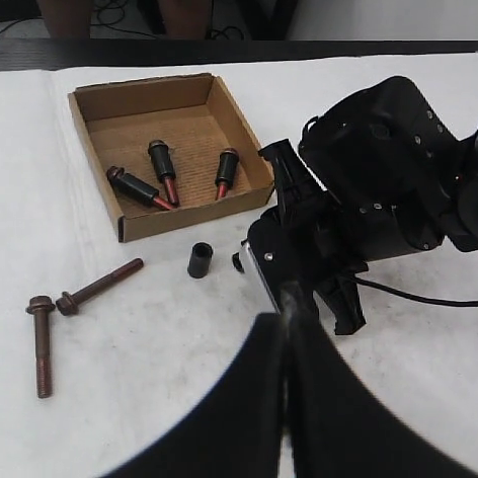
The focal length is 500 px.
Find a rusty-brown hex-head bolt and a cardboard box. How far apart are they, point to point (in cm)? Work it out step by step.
Rusty-brown hex-head bolt: pixel (41, 305), depth ≈ 37.7 cm
Cardboard box: pixel (191, 112), depth ≈ 55.2 cm
Offset across the image ≈ 19.7 cm
Depth offset = 55.2 - 37.7 = 17.5 cm
Straight-line distance = √(offset across the image² + depth offset²) = √(19.7² + 17.5²) = 26.4 cm
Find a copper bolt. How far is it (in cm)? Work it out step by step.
Position in the image: (68, 305)
Edges: (58, 308), (134, 273)
Size in pixels = √((134 - 58)² + (308 - 273)²) = 84 px
True size ≈ 6.6 cm
Distance from the camera = focal length · true size / size in pixels = 500 · 6.6 / 84 = 39.3 cm
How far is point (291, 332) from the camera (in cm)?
10.3
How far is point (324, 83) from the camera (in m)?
0.648
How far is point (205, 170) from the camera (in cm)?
51.0
